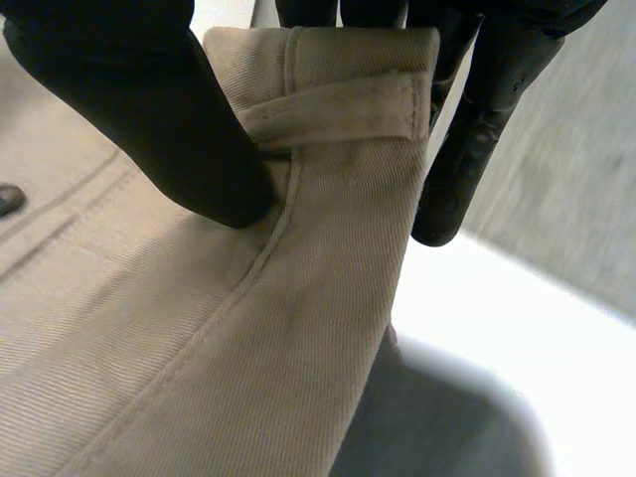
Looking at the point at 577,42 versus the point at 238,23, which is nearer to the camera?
the point at 577,42

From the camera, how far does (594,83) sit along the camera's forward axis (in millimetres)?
425

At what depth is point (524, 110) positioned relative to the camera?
475mm

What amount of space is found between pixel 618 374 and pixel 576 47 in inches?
13.74

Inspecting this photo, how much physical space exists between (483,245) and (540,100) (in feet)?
0.621

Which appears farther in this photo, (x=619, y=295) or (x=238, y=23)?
(x=238, y=23)

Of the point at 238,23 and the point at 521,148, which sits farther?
the point at 238,23

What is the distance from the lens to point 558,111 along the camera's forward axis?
0.450 meters

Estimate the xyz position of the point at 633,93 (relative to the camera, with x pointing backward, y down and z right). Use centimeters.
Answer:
(-40.5, -14.8, 33.3)

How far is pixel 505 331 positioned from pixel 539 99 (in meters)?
0.279

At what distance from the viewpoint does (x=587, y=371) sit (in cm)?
36.6

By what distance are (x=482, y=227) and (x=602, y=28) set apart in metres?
0.251

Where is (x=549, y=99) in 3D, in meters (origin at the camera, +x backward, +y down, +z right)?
(-0.456, -0.159, 0.275)

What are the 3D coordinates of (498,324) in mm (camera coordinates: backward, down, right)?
(-399, 91, 188)

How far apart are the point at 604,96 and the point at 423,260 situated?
0.263 m

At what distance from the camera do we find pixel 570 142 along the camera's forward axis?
44.5 centimetres

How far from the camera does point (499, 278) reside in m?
0.478

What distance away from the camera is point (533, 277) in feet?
1.591

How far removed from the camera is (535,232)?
0.479 meters

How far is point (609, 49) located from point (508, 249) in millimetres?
244

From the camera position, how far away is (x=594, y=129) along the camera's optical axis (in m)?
0.429
